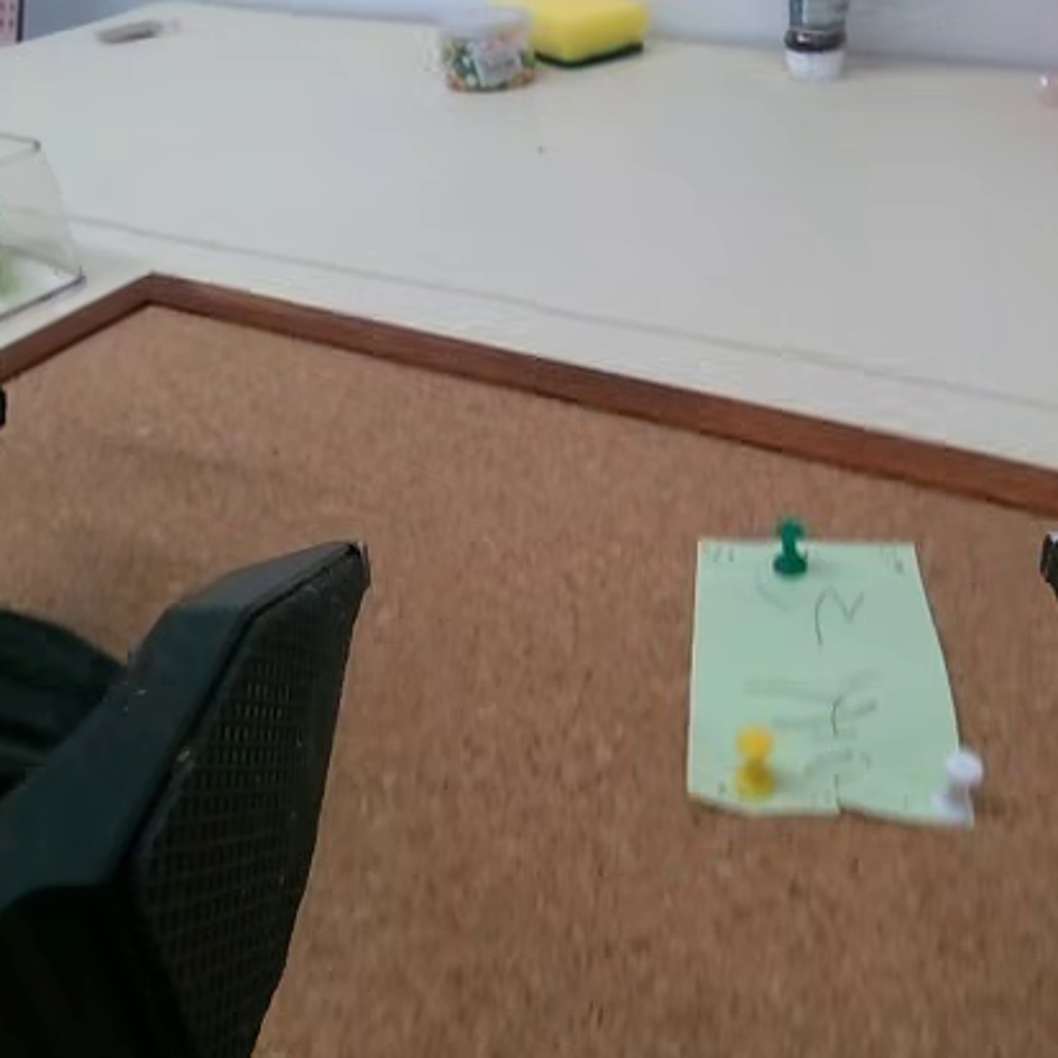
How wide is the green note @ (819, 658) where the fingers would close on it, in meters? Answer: 0.05
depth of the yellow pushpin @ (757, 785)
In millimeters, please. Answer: 183
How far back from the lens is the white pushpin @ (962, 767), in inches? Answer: 7
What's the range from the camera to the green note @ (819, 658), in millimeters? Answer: 207
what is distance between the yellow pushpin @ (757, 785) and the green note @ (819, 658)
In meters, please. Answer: 0.04
